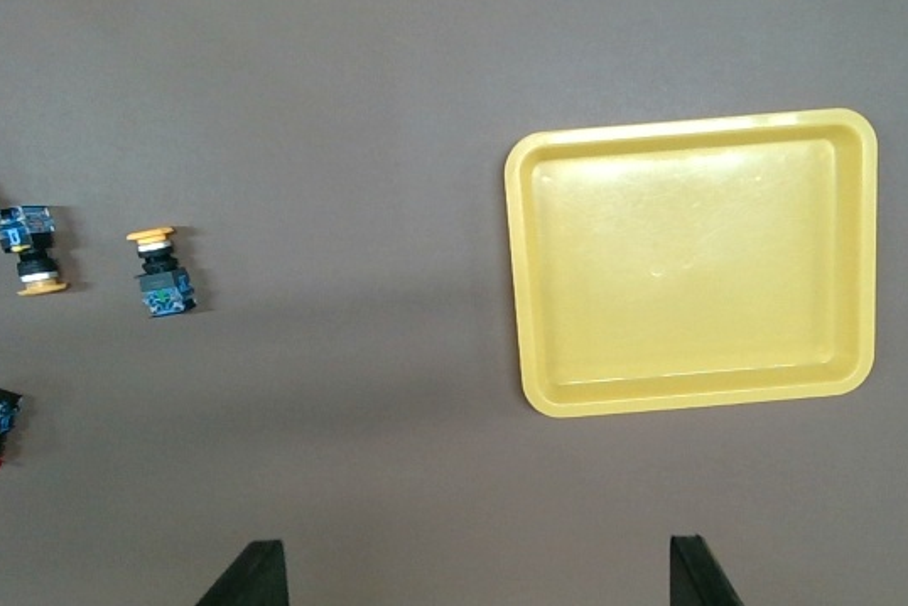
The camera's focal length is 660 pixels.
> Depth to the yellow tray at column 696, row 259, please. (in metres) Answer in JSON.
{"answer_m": 0.616}
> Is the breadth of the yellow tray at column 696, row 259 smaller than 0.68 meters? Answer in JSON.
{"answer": true}
